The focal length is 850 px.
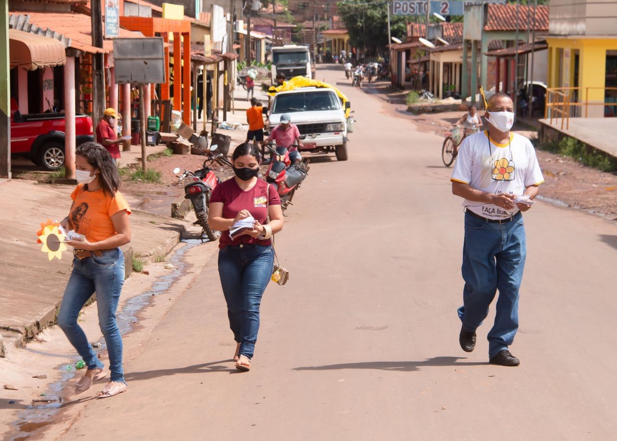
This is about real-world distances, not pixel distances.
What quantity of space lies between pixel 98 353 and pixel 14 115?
451 inches

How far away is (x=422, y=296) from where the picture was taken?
846cm

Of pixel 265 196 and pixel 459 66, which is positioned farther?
pixel 459 66

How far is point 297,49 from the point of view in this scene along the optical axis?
5212cm

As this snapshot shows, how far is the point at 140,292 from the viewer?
945 centimetres

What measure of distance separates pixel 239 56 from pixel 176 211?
61.8m

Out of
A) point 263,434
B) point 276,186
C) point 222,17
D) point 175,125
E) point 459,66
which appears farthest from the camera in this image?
point 459,66

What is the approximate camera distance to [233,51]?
1832 inches

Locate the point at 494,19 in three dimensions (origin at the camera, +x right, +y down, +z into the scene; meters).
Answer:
(9.85, -10.64, 45.03)

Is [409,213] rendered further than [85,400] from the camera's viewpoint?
Yes

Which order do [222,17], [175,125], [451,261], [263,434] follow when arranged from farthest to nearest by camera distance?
[222,17] > [175,125] > [451,261] > [263,434]

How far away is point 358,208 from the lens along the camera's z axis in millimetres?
14906

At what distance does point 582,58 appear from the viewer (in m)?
31.5

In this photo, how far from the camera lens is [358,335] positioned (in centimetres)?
697

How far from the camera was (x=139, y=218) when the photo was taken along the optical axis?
13055 mm

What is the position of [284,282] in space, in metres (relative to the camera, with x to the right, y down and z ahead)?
(-0.18, 0.46, 6.29)

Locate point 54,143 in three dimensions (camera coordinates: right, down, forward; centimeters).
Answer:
(-503, -153, 1686)

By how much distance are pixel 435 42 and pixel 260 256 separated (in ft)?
188

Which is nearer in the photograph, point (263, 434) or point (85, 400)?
point (263, 434)

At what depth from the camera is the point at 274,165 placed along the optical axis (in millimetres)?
12633

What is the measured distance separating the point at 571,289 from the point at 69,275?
5317 mm

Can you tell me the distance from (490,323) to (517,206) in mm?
1911

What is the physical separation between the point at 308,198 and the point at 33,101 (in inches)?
368
